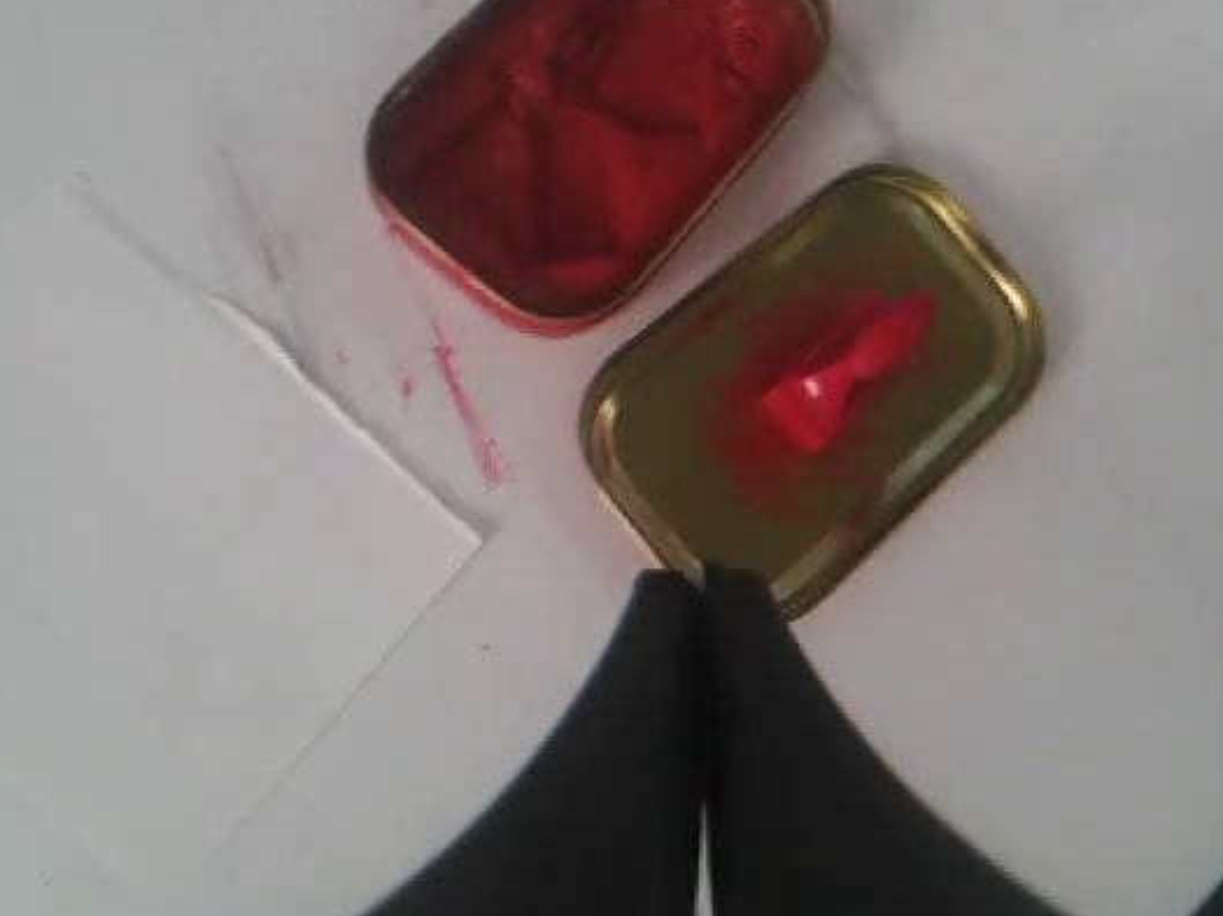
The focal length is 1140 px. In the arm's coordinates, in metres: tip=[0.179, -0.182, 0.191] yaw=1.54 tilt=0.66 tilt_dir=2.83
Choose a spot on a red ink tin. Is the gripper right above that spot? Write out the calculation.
Red ink tin: pixel (564, 134)
Where the gripper would land: (538, 665)
Gap right in the image: about 0.001 m
Gap up in the image: about 0.141 m
Image right, in the arm's axes = (cos(yaw), sin(yaw)) = (cos(1.54), sin(1.54)) = (0.031, 1.000)
Image up, in the arm's axes = (-sin(yaw), cos(yaw)) = (-1.000, 0.031)
Move = gap right * image right + gap up * image up = 0.001 * (0.031, 1.000) + 0.141 * (-1.000, 0.031) = (-0.141, 0.005) m
Target = tip + move = (0.179, -0.182) + (-0.141, 0.005) = (0.038, -0.177) m
Length of the move = sqrt((-0.141)^2 + 0.005^2) = 0.141 m
Lined up (within 0.02 m)? 0.141 >= 0.02, so no
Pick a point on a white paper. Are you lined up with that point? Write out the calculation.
White paper: pixel (187, 562)
Where the gripper would land: (538, 665)
Gap right in the image: about -0.084 m
Gap up in the image: about 0.023 m
Image right, in the arm's axes = (cos(yaw), sin(yaw)) = (cos(1.54), sin(1.54)) = (0.031, 1.000)
Image up, in the arm's axes = (-sin(yaw), cos(yaw)) = (-1.000, 0.031)
Move = gap right * image right + gap up * image up = -0.084 * (0.031, 1.000) + 0.023 * (-1.000, 0.031) = (-0.026, -0.083) m
Target = tip + move = (0.179, -0.182) + (-0.026, -0.083) = (0.153, -0.265) m
Length of the move = sqrt((-0.026)^2 + (-0.083)^2) = 0.087 m
Lined up (within 0.02 m)? 0.087 >= 0.02, so no
